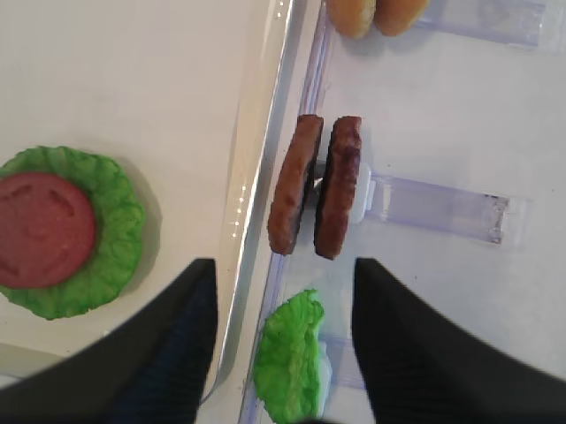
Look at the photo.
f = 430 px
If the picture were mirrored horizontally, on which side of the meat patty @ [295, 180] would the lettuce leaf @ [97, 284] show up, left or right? right
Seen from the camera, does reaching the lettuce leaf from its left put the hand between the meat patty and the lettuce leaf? no
